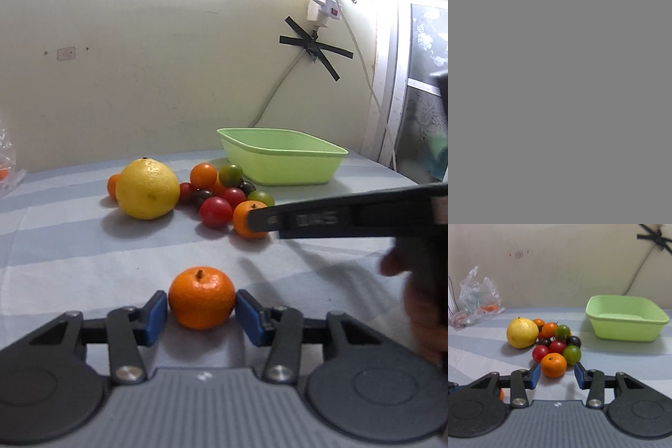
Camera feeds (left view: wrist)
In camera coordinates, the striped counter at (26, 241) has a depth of 22.4 cm.
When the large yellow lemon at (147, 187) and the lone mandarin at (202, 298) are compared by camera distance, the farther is the large yellow lemon.
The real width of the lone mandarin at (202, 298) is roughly 3.8 cm.
